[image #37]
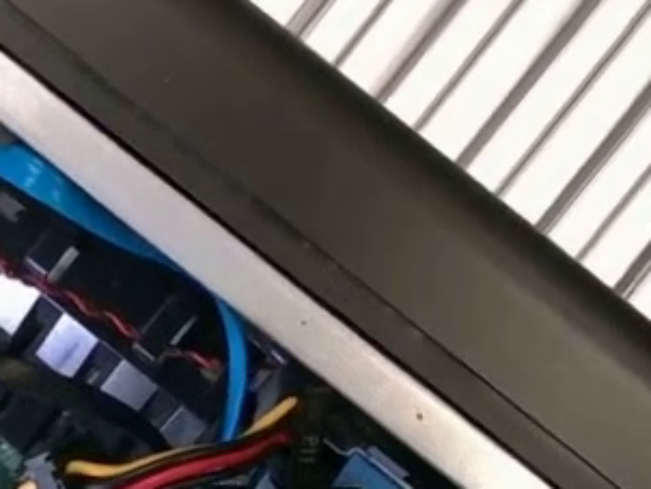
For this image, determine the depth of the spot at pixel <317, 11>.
0.341 m
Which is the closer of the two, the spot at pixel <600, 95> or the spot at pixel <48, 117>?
the spot at pixel <48, 117>
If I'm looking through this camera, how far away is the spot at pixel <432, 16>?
0.345 m
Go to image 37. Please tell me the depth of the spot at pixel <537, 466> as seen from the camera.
0.166 m
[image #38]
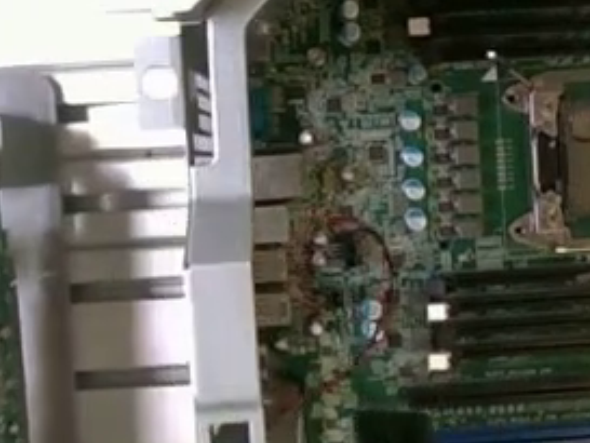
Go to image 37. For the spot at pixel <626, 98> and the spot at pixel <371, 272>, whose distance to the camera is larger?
the spot at pixel <626, 98>
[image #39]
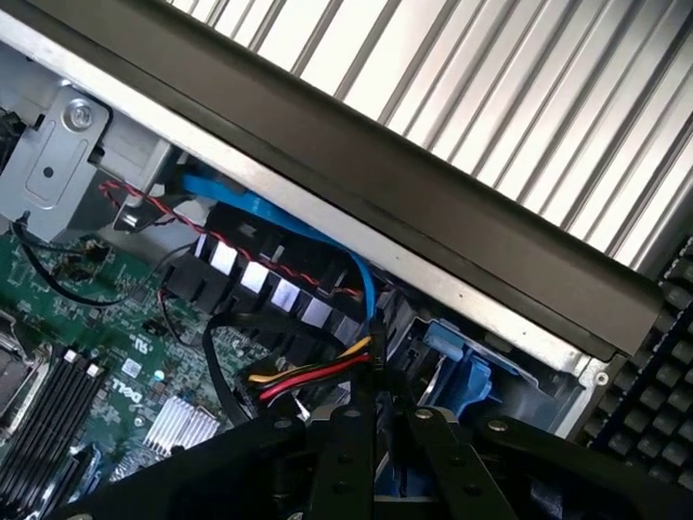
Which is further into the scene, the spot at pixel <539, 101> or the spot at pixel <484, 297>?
the spot at pixel <539, 101>
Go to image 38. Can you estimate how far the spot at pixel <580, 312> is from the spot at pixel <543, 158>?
0.067 m
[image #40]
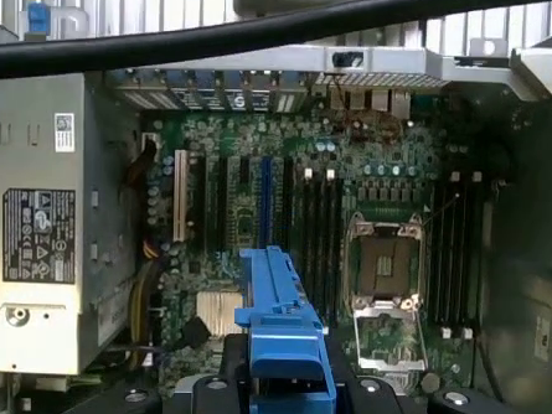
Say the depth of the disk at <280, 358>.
0.113 m
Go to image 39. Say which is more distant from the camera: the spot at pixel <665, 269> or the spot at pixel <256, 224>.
the spot at pixel <665, 269>
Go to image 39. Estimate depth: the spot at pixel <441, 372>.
0.221 m
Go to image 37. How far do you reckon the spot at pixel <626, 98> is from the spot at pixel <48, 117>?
0.261 m
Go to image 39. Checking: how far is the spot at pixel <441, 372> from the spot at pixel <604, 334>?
0.084 m
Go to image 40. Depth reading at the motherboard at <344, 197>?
0.476 m
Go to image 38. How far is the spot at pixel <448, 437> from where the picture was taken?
0.362 m
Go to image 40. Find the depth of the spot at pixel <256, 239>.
0.476 m
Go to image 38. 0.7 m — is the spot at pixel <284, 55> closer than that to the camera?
yep
